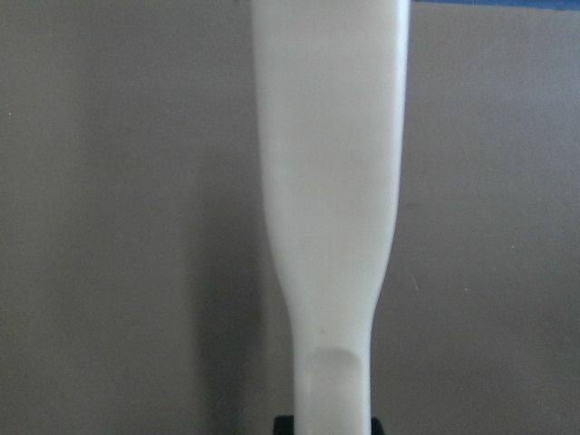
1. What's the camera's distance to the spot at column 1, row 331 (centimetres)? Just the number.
33.7
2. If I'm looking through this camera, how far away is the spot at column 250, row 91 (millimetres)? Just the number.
335
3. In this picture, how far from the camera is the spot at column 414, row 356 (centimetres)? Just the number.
36.8
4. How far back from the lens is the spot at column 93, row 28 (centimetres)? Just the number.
32.0
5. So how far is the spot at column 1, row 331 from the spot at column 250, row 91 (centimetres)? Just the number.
27.9
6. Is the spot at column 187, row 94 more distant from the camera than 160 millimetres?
Yep
